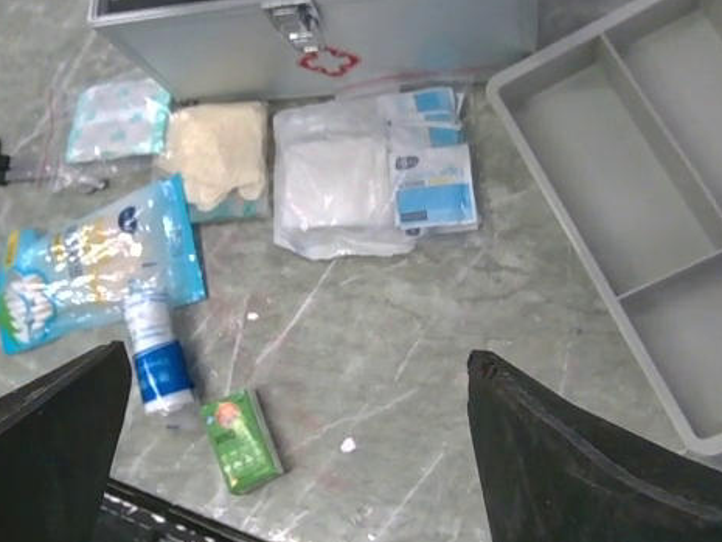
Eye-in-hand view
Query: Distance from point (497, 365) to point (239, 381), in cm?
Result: The distance is about 33.5 centimetres.
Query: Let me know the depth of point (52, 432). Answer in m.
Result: That's 0.105 metres.
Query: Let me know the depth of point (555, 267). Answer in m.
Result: Around 0.407 metres.
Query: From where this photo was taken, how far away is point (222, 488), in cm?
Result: Roughly 43.2 centimetres.
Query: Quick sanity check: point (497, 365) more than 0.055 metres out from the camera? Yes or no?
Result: yes
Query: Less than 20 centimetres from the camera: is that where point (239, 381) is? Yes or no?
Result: no
